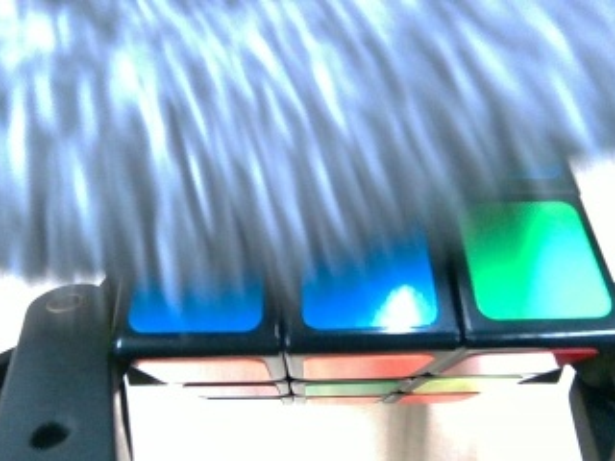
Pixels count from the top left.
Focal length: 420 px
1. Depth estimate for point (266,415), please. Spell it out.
thirteen centimetres
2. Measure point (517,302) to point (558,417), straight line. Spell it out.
seven centimetres
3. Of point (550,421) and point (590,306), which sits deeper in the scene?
point (550,421)
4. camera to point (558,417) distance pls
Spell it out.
eleven centimetres
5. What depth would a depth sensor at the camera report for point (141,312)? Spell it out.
seven centimetres
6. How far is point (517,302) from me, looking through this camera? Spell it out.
six centimetres
